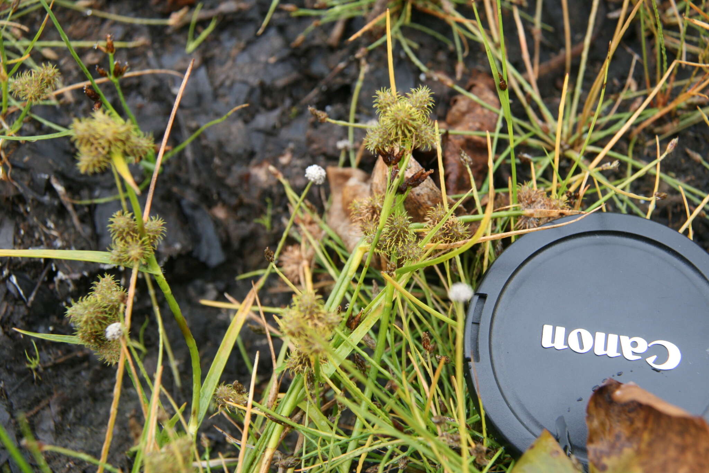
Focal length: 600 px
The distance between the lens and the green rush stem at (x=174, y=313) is 5.2 inches.
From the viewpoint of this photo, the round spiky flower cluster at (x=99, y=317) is 5.1 inches away.
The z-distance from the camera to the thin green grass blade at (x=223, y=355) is 5.8 inches.
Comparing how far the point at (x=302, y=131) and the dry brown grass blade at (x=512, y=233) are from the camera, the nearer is the dry brown grass blade at (x=512, y=233).
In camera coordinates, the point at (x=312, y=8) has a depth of 8.5 inches.
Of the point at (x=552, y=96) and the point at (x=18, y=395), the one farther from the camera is the point at (x=552, y=96).
